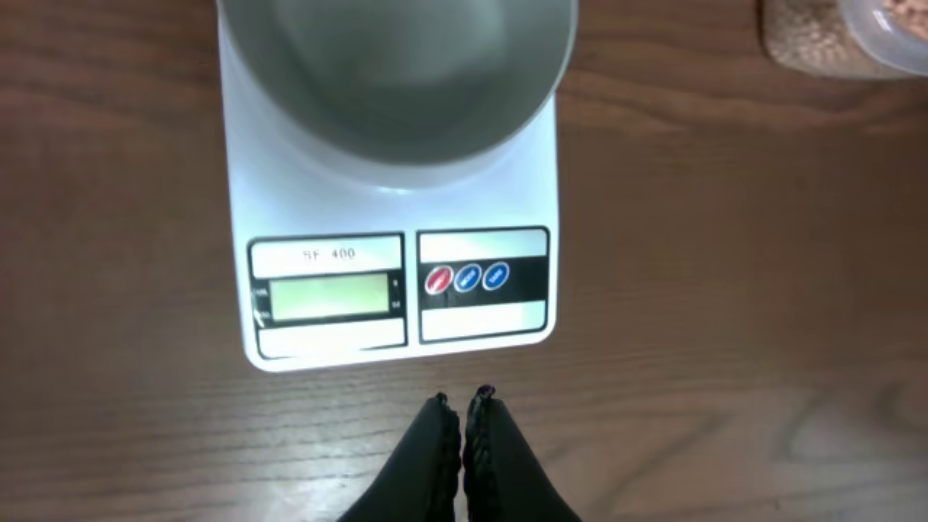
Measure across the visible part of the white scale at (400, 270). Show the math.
Actual size ≈ 15.0 cm
Edge pixels: (230, 198), (556, 178)
Apparent size = √((556 - 230)² + (198 - 178)²) = 327 px
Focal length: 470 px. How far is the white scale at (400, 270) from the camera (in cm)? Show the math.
Distance from the camera = focal length · actual size / apparent size = 470 · 15.0 / 327 = 21.6 cm
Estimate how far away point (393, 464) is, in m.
0.07
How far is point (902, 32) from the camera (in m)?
0.23
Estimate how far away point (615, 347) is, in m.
0.28
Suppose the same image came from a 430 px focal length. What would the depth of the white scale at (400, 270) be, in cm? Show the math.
Distance from the camera = focal length · actual size / apparent size = 430 · 15.0 / 327 = 19.7 cm
